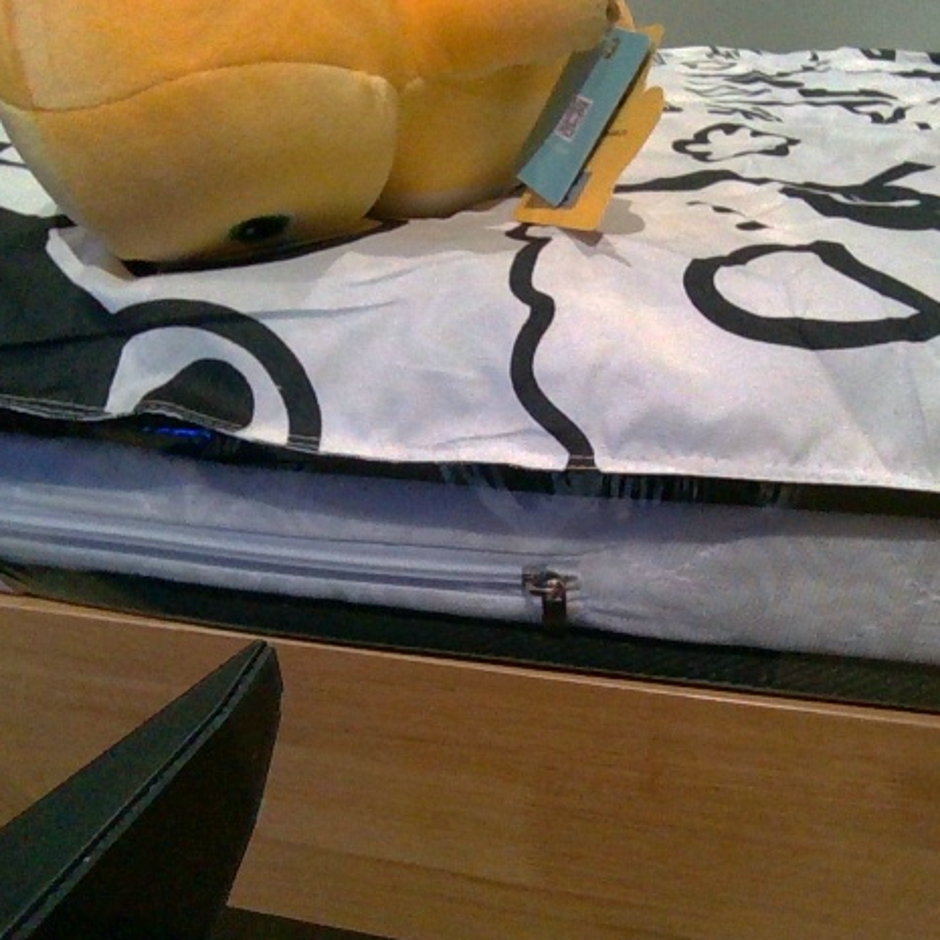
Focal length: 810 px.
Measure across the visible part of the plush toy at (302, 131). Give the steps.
Real span ≈ 16.4 cm
Edges: (7, 131), (530, 131)
Span in the image = 530 - 7 = 523 px
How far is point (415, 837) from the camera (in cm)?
29.2
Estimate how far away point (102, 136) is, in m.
0.209
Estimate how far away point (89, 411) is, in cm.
22.8
